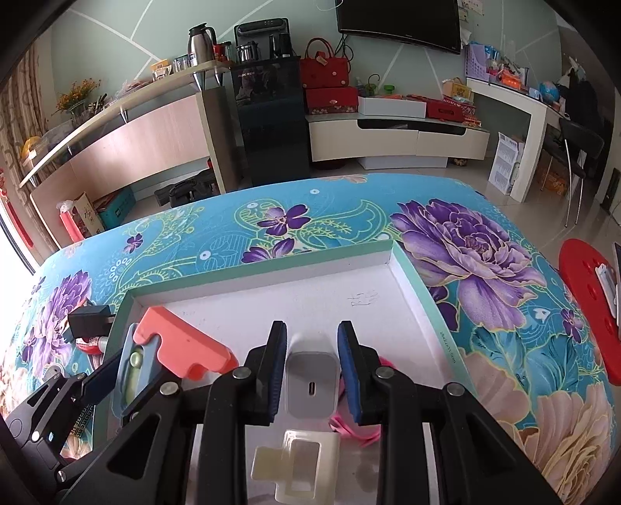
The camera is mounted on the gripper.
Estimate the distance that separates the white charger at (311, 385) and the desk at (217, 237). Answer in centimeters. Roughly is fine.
That's roughly 24 centimeters.
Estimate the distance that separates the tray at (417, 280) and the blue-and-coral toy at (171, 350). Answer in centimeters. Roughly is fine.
That's roughly 19 centimeters.
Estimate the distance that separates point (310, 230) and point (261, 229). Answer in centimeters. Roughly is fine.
That's roughly 6 centimeters.
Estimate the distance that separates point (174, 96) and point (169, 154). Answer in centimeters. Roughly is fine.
That's roughly 41 centimeters.
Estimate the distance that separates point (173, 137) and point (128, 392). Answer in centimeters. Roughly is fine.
That's roughly 144 centimeters.
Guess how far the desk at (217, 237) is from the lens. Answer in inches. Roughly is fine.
11 inches, roughly.
